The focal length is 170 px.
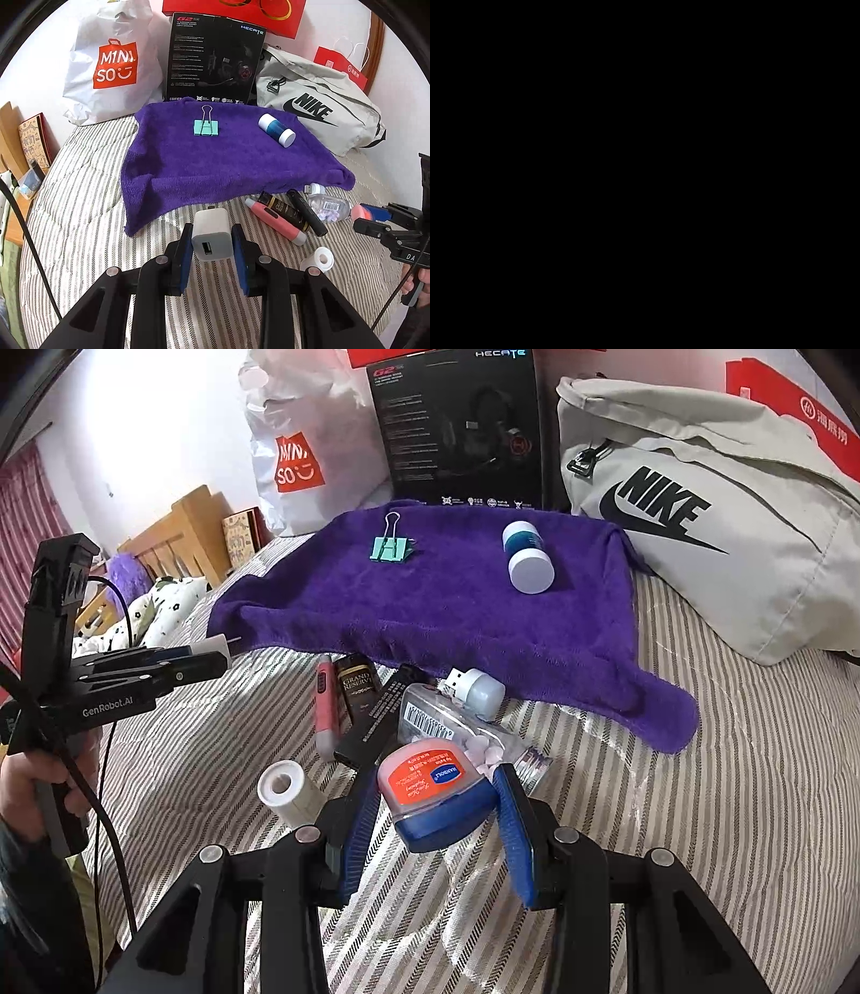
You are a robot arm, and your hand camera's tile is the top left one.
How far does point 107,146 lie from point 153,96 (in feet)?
0.535

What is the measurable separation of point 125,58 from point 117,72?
0.028 meters

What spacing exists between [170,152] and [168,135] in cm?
4.3

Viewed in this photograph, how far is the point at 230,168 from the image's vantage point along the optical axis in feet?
0.761

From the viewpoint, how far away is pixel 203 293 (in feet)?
0.421

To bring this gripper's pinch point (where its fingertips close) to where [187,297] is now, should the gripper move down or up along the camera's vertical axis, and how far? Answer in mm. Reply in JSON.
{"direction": "down", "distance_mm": 66}

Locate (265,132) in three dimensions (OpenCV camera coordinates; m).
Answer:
(0.109, -0.113, 0.318)

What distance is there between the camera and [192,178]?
0.167 meters

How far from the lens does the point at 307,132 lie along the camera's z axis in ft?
1.001

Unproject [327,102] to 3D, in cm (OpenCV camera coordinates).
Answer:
(27.5, -20.1, 28.7)

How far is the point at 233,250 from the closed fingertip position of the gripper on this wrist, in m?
0.029

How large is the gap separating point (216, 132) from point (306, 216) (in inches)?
7.78

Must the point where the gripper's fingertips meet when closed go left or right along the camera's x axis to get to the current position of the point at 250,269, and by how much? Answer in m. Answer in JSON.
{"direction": "right", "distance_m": 0.019}

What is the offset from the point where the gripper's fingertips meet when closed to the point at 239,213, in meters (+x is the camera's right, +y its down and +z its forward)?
(0.032, -0.003, 0.062)

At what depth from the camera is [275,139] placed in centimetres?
29.8

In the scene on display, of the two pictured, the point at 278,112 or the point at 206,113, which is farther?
the point at 278,112

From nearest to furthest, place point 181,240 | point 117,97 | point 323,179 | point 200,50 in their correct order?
point 181,240 < point 323,179 < point 117,97 < point 200,50

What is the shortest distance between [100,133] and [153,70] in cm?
16.5

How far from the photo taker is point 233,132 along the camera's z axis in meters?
0.297

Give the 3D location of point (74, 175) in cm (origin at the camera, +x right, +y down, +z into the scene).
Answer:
(-21.2, -1.7, 18.9)

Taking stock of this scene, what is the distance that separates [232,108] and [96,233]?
0.324 m

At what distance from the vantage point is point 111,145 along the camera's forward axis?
0.241m

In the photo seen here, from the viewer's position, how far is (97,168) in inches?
8.12

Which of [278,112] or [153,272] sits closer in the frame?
[153,272]

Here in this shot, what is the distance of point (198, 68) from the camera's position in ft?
0.983

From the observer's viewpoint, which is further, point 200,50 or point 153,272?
point 200,50

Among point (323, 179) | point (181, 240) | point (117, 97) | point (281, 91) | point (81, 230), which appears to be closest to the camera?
point (181, 240)
